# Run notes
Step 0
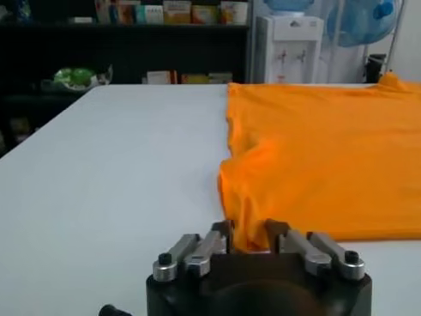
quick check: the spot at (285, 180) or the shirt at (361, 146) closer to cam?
the spot at (285, 180)
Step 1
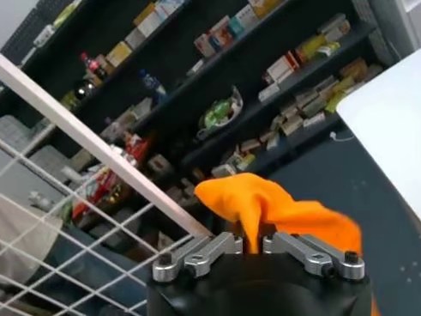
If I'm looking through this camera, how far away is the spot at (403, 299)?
about 1.040m
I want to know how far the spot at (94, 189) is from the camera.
about 1.560m
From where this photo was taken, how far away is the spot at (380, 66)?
about 1.759m
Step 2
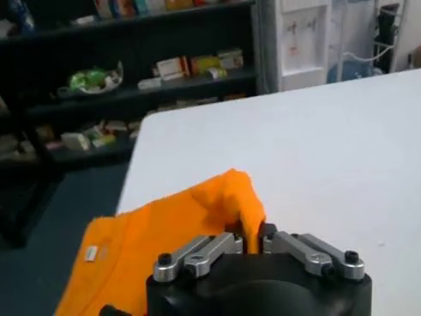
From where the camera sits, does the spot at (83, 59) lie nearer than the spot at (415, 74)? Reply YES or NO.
NO
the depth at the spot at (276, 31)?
about 1.415m
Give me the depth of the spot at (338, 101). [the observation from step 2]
about 0.555m
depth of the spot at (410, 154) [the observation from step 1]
about 0.392m
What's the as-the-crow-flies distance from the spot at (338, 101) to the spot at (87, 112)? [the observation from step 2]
about 1.786m
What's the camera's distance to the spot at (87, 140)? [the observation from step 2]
about 1.929m
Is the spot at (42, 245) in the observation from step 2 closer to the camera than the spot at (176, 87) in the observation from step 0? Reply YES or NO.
NO
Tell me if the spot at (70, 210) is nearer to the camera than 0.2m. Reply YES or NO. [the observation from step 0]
NO
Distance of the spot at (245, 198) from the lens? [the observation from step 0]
about 0.252m
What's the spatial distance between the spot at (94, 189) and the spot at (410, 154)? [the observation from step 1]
about 1.490m
